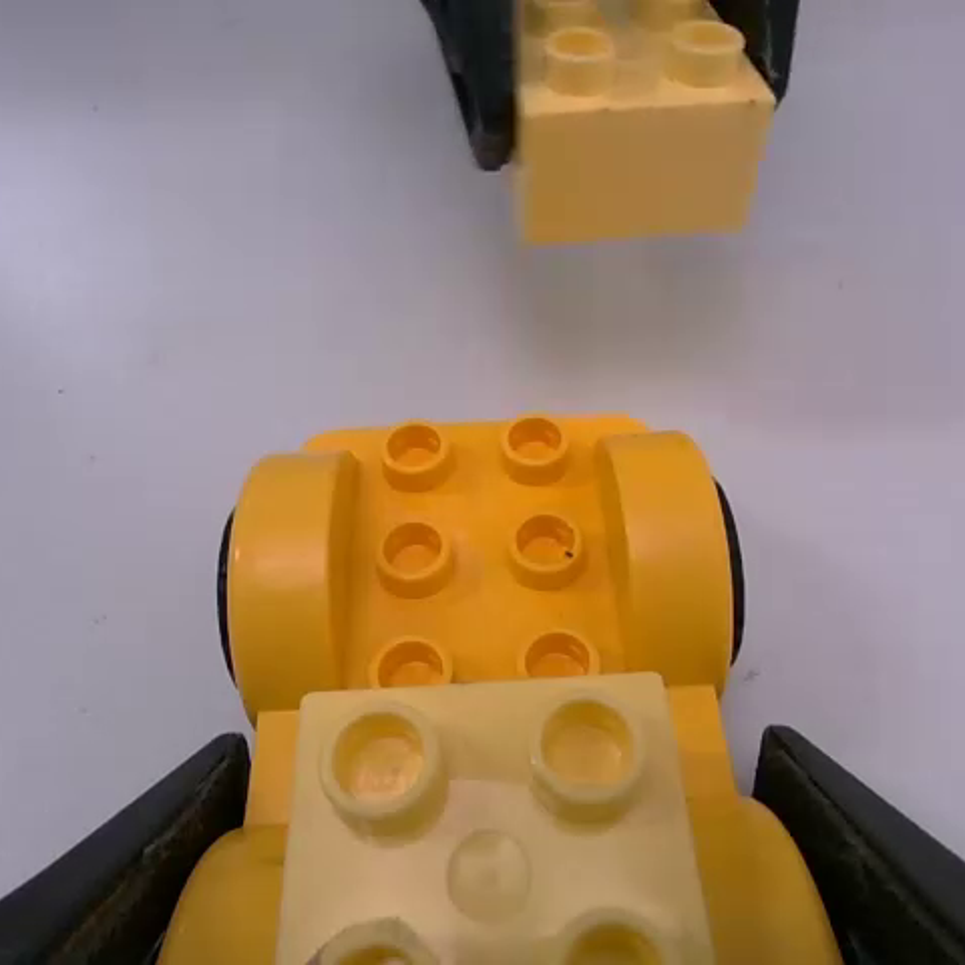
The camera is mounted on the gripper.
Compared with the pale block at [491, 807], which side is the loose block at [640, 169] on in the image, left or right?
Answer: right
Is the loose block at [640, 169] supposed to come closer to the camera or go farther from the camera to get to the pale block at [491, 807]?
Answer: closer
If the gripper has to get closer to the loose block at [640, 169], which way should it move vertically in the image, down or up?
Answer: up
